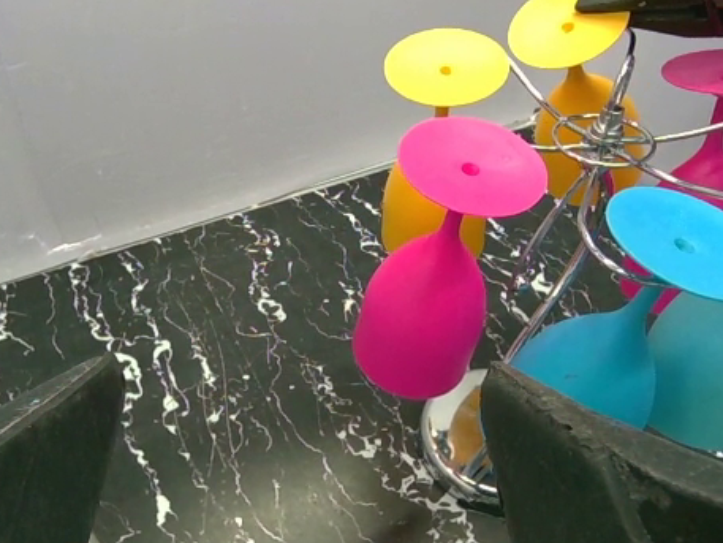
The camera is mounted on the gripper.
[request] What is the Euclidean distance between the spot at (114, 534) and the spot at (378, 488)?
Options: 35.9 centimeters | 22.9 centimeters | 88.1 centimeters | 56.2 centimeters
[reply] 22.9 centimeters
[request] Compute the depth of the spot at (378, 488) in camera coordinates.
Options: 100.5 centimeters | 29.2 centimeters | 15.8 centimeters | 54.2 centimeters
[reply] 54.2 centimeters
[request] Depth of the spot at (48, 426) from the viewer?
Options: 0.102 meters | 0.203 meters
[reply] 0.102 meters
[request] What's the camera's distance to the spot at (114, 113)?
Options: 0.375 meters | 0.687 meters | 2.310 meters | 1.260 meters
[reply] 0.687 meters
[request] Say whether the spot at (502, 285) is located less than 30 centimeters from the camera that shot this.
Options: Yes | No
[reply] No
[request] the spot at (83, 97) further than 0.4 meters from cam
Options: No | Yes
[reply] Yes
